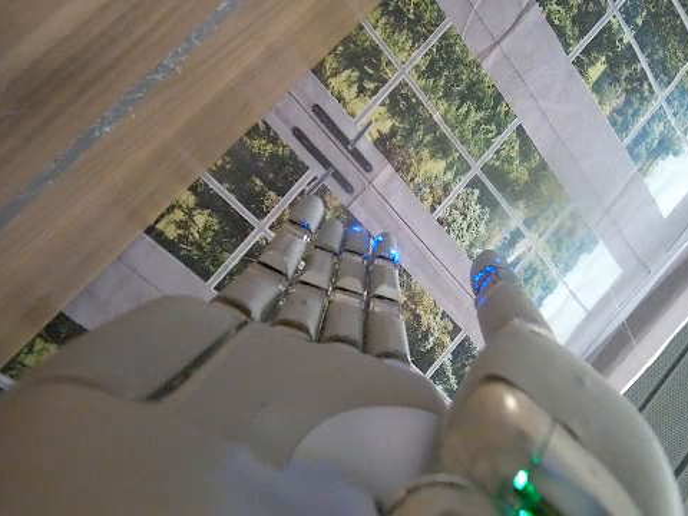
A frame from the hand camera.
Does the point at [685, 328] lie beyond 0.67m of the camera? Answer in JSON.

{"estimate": true}

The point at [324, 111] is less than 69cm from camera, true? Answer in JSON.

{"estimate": true}

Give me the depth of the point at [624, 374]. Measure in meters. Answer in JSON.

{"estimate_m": 0.615}

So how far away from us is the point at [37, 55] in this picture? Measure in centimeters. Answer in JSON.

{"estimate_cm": 17.9}

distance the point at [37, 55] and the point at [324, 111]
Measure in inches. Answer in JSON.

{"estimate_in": 14.9}

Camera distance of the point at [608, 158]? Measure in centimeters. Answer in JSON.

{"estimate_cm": 57.7}

